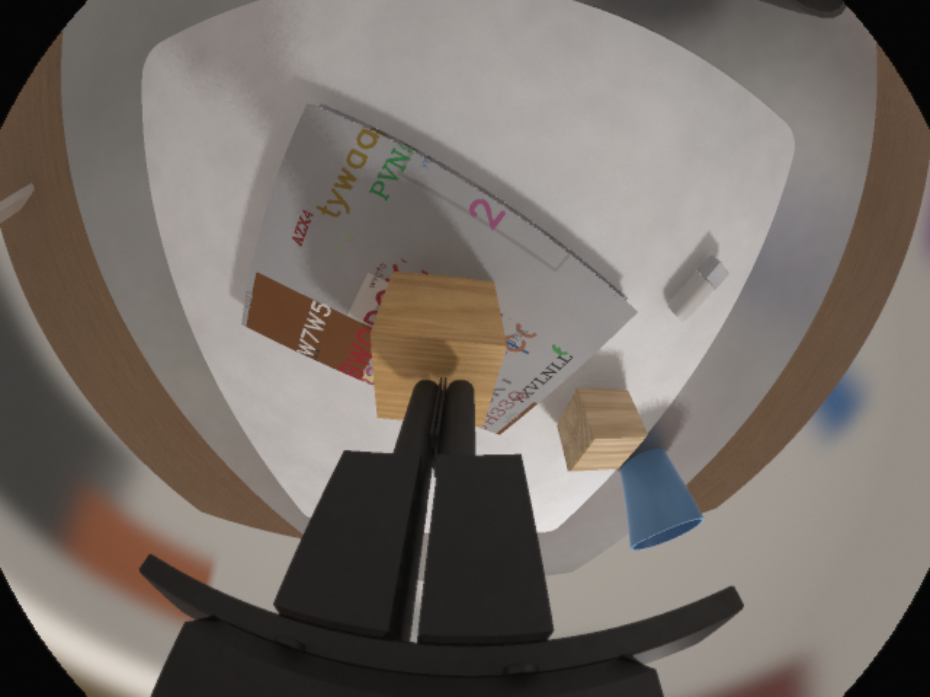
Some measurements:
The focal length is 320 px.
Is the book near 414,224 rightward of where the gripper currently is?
no
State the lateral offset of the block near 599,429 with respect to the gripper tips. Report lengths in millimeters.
right: 97 mm
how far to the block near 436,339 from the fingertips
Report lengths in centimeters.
2.4 cm
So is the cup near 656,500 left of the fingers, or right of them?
right
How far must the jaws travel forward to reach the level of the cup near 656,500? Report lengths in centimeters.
7.7 cm
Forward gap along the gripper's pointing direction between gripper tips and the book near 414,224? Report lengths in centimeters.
3.7 cm
